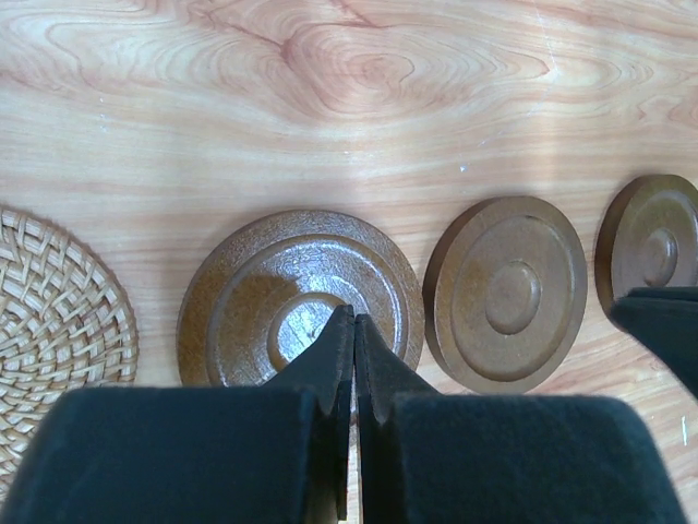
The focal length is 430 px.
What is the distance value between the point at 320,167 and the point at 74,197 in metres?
0.09

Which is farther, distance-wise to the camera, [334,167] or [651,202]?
[651,202]

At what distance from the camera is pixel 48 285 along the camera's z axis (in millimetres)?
144

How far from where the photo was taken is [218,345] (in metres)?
0.17

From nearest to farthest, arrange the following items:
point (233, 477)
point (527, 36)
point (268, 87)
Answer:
point (233, 477), point (268, 87), point (527, 36)

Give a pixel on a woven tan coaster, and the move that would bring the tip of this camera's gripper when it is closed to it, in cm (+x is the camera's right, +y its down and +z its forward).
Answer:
(55, 310), offset (-10.4, -0.3, -0.3)

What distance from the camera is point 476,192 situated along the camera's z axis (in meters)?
0.22

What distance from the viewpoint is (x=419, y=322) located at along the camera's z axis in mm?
203

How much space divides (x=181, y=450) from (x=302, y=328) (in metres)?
0.15

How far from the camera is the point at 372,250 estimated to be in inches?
7.35

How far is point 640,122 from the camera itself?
27.2 cm

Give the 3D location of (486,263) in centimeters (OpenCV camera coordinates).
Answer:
(6.8, -0.1, 22.0)

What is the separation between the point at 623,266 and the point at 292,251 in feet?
0.71

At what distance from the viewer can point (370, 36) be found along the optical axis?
0.19 meters

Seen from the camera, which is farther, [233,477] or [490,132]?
[490,132]

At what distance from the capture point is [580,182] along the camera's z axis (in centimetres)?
25.5

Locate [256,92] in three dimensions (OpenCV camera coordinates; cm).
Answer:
(-4.0, -7.0, 17.1)

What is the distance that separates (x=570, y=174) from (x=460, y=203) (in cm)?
8.3
